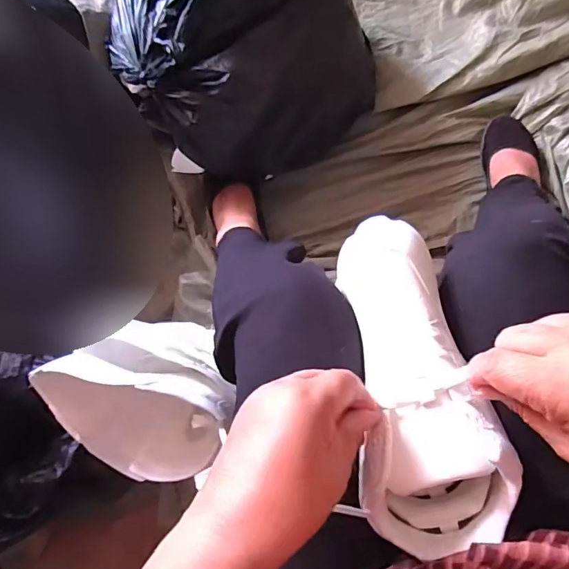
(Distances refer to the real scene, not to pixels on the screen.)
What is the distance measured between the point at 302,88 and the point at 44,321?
555mm

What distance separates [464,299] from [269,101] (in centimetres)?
50.3

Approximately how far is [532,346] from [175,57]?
0.58 m

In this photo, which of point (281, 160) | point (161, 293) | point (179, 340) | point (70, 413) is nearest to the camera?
point (70, 413)

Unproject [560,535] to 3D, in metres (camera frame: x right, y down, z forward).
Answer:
(0.186, 0.169, 0.298)

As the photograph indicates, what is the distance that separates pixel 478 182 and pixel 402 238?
51.1cm

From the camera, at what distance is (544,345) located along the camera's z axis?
0.24 meters

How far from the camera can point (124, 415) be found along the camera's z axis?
1.861ft

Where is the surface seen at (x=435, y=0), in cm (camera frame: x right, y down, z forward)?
(27.7, -51.7, 85.2)

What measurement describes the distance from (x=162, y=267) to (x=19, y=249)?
0.707 ft

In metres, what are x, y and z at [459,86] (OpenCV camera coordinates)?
(0.304, -0.341, 0.801)

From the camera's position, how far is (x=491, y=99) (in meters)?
0.80

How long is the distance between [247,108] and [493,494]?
0.61m

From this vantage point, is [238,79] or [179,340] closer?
[179,340]

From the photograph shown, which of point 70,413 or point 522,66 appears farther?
point 522,66

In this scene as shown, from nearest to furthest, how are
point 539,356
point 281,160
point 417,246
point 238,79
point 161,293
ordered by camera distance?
point 539,356 < point 417,246 < point 238,79 < point 281,160 < point 161,293

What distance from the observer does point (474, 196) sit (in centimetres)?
80.4

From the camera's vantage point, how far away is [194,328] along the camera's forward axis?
0.65m

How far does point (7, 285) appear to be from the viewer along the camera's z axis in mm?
777

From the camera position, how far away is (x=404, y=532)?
31.8 cm

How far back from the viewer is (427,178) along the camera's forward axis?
0.81 meters

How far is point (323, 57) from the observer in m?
0.75

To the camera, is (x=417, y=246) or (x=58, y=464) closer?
(x=417, y=246)
